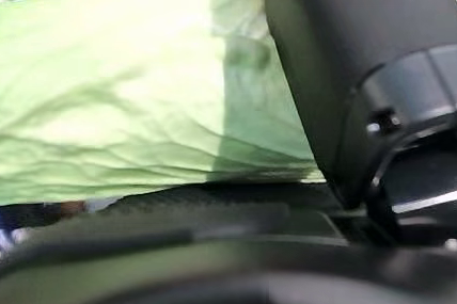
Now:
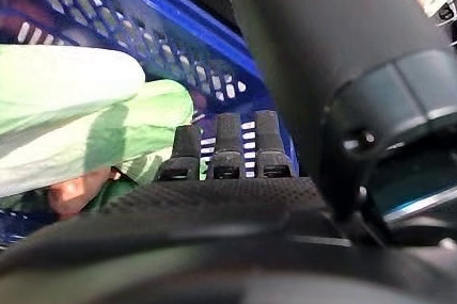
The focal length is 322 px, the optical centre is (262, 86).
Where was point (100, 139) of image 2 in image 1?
[233, 143]
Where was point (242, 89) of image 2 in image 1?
hidden
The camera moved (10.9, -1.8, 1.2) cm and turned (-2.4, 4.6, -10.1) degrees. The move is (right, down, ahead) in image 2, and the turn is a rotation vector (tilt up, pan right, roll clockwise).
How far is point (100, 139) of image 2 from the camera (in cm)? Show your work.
In image 1: (233, 143)
Lens distortion: small
With the camera's turn undone = (233, 143) rotated by (2.4, -4.6, 10.1) degrees = (199, 122)
Parallax in x = 199 - 100 = 99 px
Pixels from centre = 199 - 262 = -63 px
Depth = (focal length × move right - pixels from centre × move ahead) / parallax = (322 × 10.9 - (-63) × 1.2) / 99 = (3509.8 - (-75.6)) / 99 = 3585.4 / 99 = 36.2 cm
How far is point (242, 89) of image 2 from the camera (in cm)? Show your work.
In image 1: hidden, so can't triangulate
Depth by eye ≈ 46.4 cm
